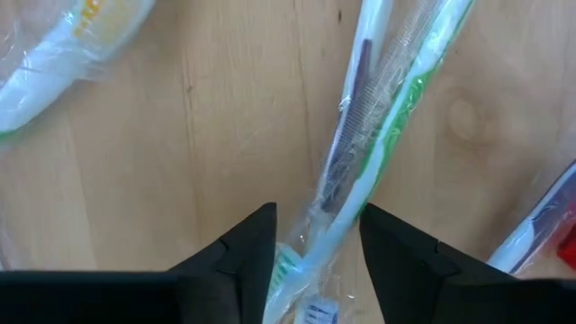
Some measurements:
Query: please estimate depth for the green toothbrush at [373, 148]
(in cm) No need to be exact. Just the number.
Result: 10
Query: Find the distance between the green toothbrush at [373, 148] and point [22, 24]. (in cm) No need to be exact. Just the number.
Result: 14
Query: What's the camera's distance to point [85, 98]? (in cm) No need to be exact. Just the number.
Result: 11
